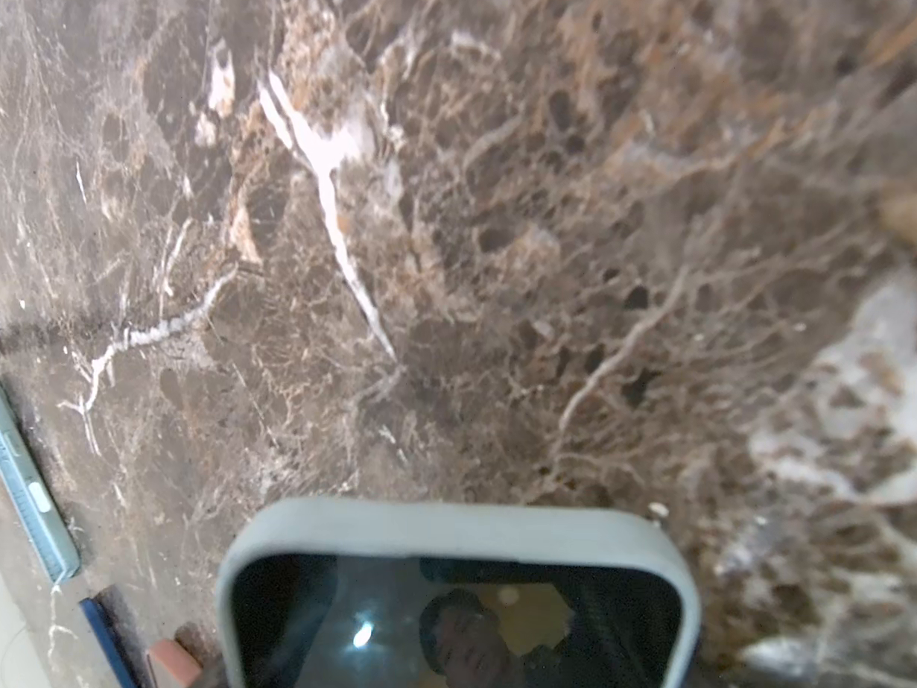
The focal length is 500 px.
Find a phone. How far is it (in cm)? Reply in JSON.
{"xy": [541, 669], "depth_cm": 8.3}
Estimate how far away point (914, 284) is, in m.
0.062
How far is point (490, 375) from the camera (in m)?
0.104
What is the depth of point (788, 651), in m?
0.082
